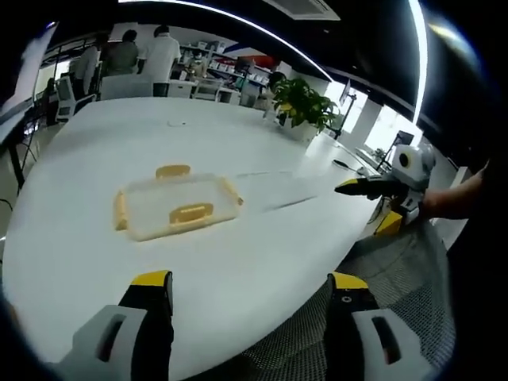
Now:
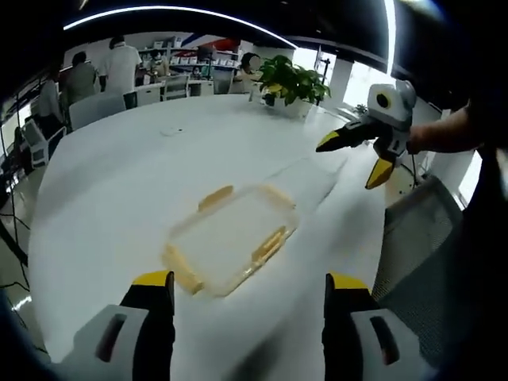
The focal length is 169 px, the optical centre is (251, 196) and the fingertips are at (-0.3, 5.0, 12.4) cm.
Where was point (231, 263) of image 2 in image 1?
[157, 221]
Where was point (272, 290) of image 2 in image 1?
[177, 254]
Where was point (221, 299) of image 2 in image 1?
[135, 242]
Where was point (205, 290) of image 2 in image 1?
[127, 231]
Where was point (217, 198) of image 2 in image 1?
[175, 174]
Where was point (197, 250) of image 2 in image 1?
[139, 203]
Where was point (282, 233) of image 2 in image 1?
[207, 211]
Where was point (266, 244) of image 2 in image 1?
[183, 209]
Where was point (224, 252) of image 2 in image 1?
[157, 211]
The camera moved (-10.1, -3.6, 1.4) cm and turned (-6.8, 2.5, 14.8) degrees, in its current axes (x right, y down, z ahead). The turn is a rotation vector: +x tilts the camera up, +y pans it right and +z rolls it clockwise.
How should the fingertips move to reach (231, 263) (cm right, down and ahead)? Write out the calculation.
In image 1: (157, 221)
Lens distortion: too large to triangulate
Estimated depth ≈ 18.4 cm
Right of the camera ≈ -2.4 cm
Down from the camera ≈ 7.9 cm
Offset = (right, down, depth) - fingertips = (-2.4, 7.9, 18.4) - (-0.3, 5.0, 12.4) = (-2.1, 2.9, 6.0) cm
Between the fingers? no
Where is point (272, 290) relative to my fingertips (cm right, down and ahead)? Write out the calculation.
In image 1: (177, 254)
Lens distortion: too large to triangulate
Estimated depth ≈ 16.6 cm
Right of the camera ≈ 2.3 cm
Down from the camera ≈ 10.6 cm
Offset = (right, down, depth) - fingertips = (2.3, 10.6, 16.6) - (-0.3, 5.0, 12.4) = (2.6, 5.6, 4.2) cm
Between the fingers? no
